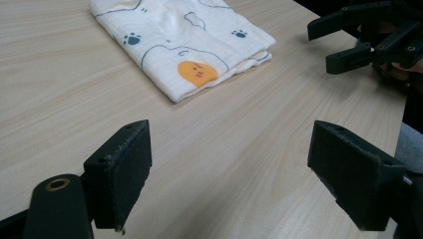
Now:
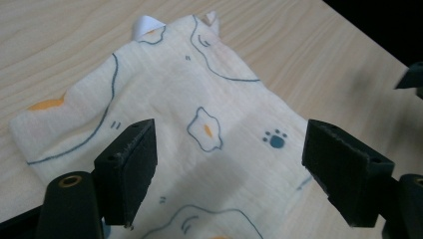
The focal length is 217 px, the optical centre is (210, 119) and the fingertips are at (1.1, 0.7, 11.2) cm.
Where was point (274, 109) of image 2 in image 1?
[240, 21]
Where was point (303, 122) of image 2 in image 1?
[260, 30]
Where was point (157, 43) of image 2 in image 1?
out of view
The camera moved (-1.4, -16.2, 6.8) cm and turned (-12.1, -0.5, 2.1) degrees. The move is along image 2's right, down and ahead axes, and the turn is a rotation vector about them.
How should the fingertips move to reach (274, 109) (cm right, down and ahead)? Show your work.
In image 1: (240, 21)
Lens distortion: small
Corrected for the turn = (240, 21) rotated by (12.1, 0.5, -2.1) degrees = (241, -42)
Shift in y = -42 - 109 = -151 px
Pixels from centre = -42 - 119 = -161 px
Depth = (focal length * move down - pixels from centre * move ahead) / shift = (217 * (-16.2) - (-161) * 6.8) / (-151) = (-3515.4 - (-1094.8)) / (-151) = -2420.6 / (-151) = 16.0 cm
Right of the camera = (x - centre x) * depth / focal length = (274 - 210) * 16.0 / 217 = 4.7 cm
Down from the camera = (y - centre y) * depth / focal length = (109 - 119) * 16.0 / 217 = -0.7 cm
Offset = (right, down, depth) - fingertips = (4.7, -0.7, 16.0) - (1.1, 0.7, 11.2) = (3.6, -1.4, 4.8) cm
Between the fingers? no
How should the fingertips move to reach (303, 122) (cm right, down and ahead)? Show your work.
In image 1: (260, 30)
Lens distortion: small
Corrected for the turn = (260, 30) rotated by (12.1, 0.5, -2.1) degrees = (264, -32)
Shift in y = -32 - 122 = -154 px
Pixels from centre = -32 - 119 = -151 px
Depth = (focal length * move down - pixels from centre * move ahead) / shift = (217 * (-16.2) - (-151) * 6.8) / (-154) = (-3515.4 - (-1026.8)) / (-154) = -2488.6 / (-154) = 16.2 cm
Right of the camera = (x - centre x) * depth / focal length = (303 - 210) * 16.2 / 217 = 6.9 cm
Down from the camera = (y - centre y) * depth / focal length = (122 - 119) * 16.2 / 217 = 0.2 cm
Offset = (right, down, depth) - fingertips = (6.9, 0.2, 16.2) - (1.1, 0.7, 11.2) = (5.8, -0.5, 5.0) cm
Between the fingers? no
